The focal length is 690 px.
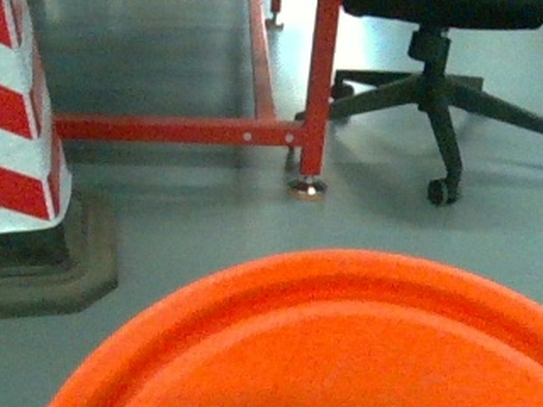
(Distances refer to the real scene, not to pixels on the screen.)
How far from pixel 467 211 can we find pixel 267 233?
0.420m

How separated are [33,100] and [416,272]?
979mm

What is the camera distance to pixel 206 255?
1.190m

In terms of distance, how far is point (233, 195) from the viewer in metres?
1.394

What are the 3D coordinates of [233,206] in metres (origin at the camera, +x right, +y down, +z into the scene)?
(-0.079, 0.005, 1.357)

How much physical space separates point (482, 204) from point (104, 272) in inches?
30.85

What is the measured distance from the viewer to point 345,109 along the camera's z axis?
156.7cm

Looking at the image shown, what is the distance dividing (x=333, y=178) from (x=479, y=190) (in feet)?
1.002

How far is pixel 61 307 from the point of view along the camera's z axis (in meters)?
1.018

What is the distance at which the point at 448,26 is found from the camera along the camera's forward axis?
4.150 feet

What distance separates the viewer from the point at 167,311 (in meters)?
0.089

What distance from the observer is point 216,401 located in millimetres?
87

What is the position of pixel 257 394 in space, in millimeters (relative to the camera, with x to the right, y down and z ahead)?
(-2, 25, 88)

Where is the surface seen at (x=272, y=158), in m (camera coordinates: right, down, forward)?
(-0.002, -0.102, 1.569)

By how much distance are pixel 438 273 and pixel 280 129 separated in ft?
4.160

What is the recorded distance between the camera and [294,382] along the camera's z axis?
3.47 inches

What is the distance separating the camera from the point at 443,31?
151.6cm
